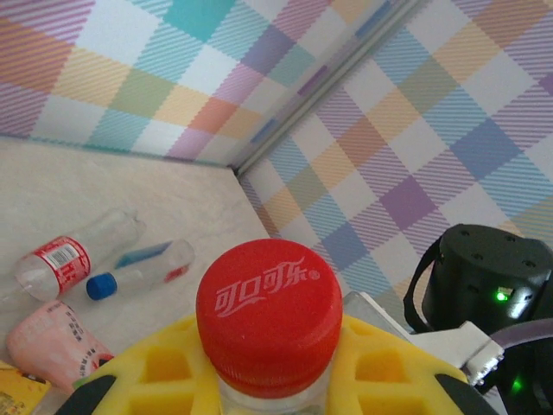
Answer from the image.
- When you look at this photo, can you tell me which of the two, the bottle at (147, 267) or the red cap at (270, 297), is positioned farther away from the camera that took it?
= bottle
- Do you know how wide the red cap at (270, 297) is? (in inches) Round it.
= 1
- Along its longest axis, how long is the bottle at (147, 267)? (in inches) Round it.
= 6
- Before I do anything, I need to know how wide the bottle at (147, 267) is. (in inches) Round it.
= 2
- Estimate how far the bottle at (147, 267) lies from the red cap at (270, 297) in the physical scene. (in inches) Round it.
= 17
